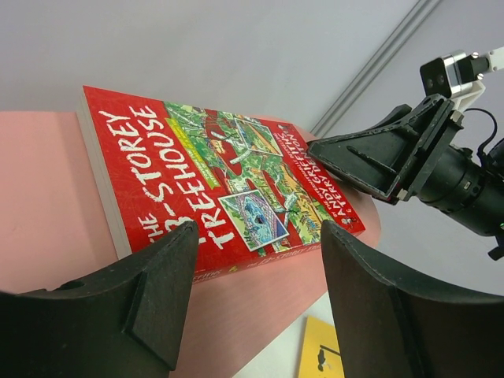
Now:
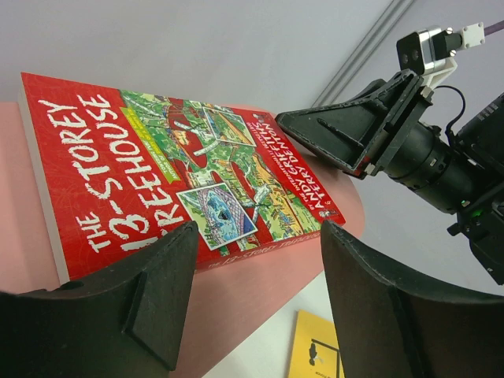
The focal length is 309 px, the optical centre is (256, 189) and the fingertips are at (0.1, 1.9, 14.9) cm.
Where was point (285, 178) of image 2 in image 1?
[310, 186]
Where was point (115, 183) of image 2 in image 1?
[166, 188]
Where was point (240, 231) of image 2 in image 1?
[274, 234]
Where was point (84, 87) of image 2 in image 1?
[134, 99]
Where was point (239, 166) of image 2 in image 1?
[270, 174]
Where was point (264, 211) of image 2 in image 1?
[293, 217]
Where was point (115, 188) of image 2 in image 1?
[167, 192]
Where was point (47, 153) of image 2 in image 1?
[110, 160]
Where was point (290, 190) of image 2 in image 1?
[315, 197]
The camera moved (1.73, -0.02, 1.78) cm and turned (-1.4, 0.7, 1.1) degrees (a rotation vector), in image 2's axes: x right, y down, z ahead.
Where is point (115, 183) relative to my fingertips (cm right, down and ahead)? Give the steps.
Match in image 1: (166, 188)
Lens distortion: small
With the camera's turn undone = (166, 188) rotated by (1.4, -0.7, -1.1) degrees = (162, 182)
Shift in x = 162 - 115 = 47 px
Pixels from centre = 162 - 256 = -94 px
Depth = (focal length * move right - pixels from centre * move ahead) / shift = (309 * 1.73 - (-94) * 1.78) / 47 = (534.57 - (-167.32)) / 47 = 701.89 / 47 = 14.9 cm
Right of the camera = (x - centre x) * depth / focal length = (115 - 256) * 14.9 / 309 = -6.8 cm
Down from the camera = (y - centre y) * depth / focal length = (183 - 189) * 14.9 / 309 = -0.3 cm
From the fingertips = (right, down, depth) - fingertips = (-6.8, -0.3, 14.9) - (0.1, 1.9, 14.9) = (-6.9, -2.2, 0.0) cm
Between the fingers? no
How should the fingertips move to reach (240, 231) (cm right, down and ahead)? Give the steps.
Match in image 1: (274, 234)
Lens distortion: small
With the camera's turn undone = (274, 234) rotated by (1.4, -0.7, -1.1) degrees = (271, 226)
Shift in x = 271 - 240 = 31 px
Pixels from centre = 271 - 256 = 15 px
Depth = (focal length * move right - pixels from centre * move ahead) / shift = (309 * 1.73 - 15 * 1.78) / 31 = (534.57 - 26.7) / 31 = 507.87 / 31 = 16.4 cm
Right of the camera = (x - centre x) * depth / focal length = (240 - 256) * 16.4 / 309 = -0.8 cm
Down from the camera = (y - centre y) * depth / focal length = (231 - 189) * 16.4 / 309 = 2.2 cm
From the fingertips = (right, down, depth) - fingertips = (-0.8, 2.2, 16.4) - (0.1, 1.9, 14.9) = (-0.9, 0.3, 1.5) cm
Between the fingers? maybe
